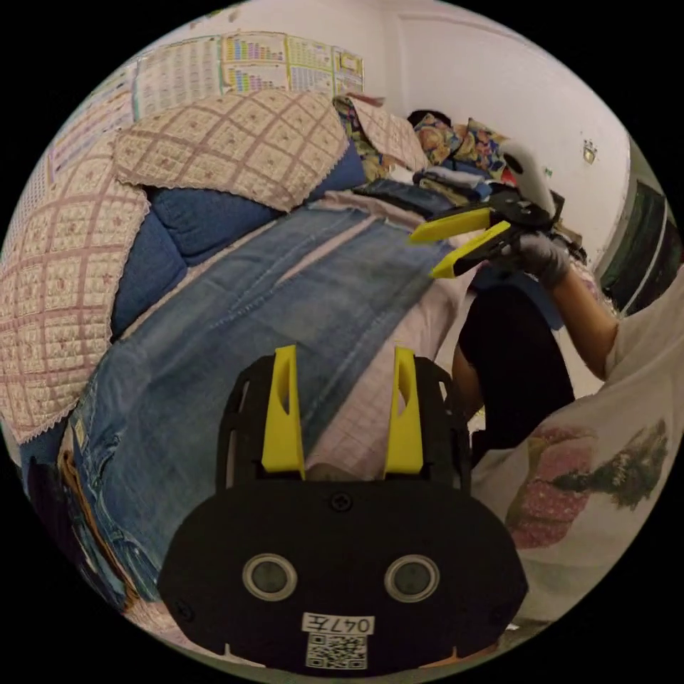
Q1. Compute the depth difference, the spot at (296, 181) minus the spot at (247, 340).
Options: 268 mm | 169 mm
A1. 268 mm

Q2. Compute the depth difference, the spot at (189, 294) minus the spot at (333, 405).
Options: 184 mm | 404 mm
A2. 184 mm

Q3. the depth at the spot at (286, 251)?
Options: 1136 mm | 376 mm | 1974 mm | 654 mm
A3. 654 mm

Q4. Need the camera-distance difference: the spot at (252, 332) minus the spot at (179, 388).
Options: 11 mm | 110 mm | 24 mm | 52 mm
A4. 110 mm

Q5. Straight-line distance, the spot at (286, 251) to the spot at (296, 181)?
Options: 764 mm | 393 mm | 202 mm | 1485 mm
A5. 393 mm

